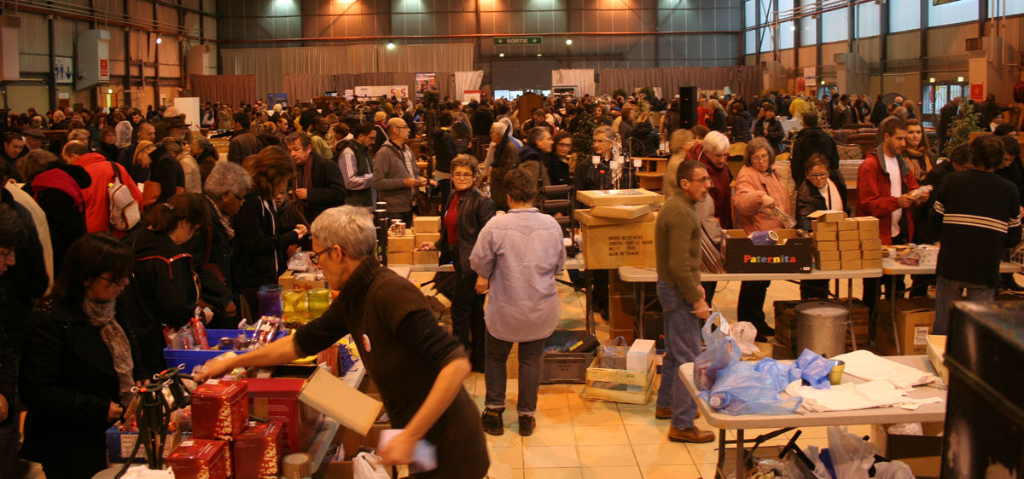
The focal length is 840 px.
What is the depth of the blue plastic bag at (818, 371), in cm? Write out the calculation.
Edges: (795, 361), (829, 376)
Actual span ≈ 13.5 cm
Span in pixels = √((829 - 795)² + (376 - 361)²) = 37 px
Depth = focal length · actual span / span in pixels = 840 · 13.5 / 37 = 306.5 cm
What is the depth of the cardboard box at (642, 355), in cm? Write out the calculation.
Edges: (640, 339), (640, 372)
Actual span ≈ 19.3 cm
Span in pixels = 372 - 339 = 33 px
Depth = focal length · actual span / span in pixels = 840 · 19.3 / 33 = 491.3 cm
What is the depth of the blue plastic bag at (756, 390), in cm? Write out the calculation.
Edges: (705, 401), (801, 399)
Actual span ≈ 32.8 cm
Span in pixels = √((801 - 705)² + (401 - 399)²) = 96 px
Depth = focal length · actual span / span in pixels = 840 · 32.8 / 96 = 287.0 cm
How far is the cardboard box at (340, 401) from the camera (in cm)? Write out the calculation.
Edges: (306, 382), (375, 422)
Actual span ≈ 22.3 cm
Span in pixels = √((375 - 306)² + (422 - 382)²) = 80 px
Depth = focal length · actual span / span in pixels = 840 · 22.3 / 80 = 234.2 cm
